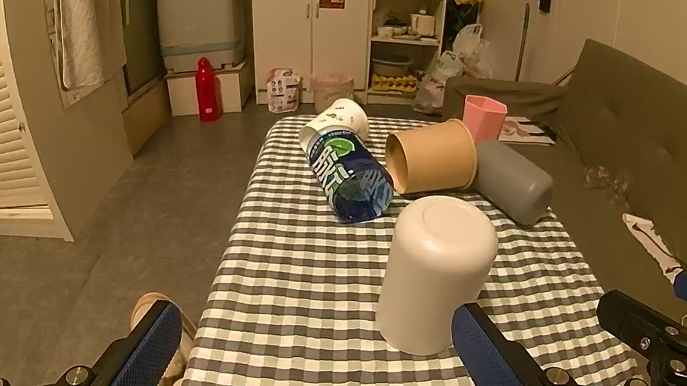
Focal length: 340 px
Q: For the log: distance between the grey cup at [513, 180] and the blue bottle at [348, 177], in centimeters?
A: 19 cm
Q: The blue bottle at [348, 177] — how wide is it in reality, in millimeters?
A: 59 mm
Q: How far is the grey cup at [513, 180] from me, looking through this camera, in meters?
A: 0.33 m
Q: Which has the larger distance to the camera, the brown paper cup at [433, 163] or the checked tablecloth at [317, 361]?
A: the brown paper cup
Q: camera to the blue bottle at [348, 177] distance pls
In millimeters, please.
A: 315 mm
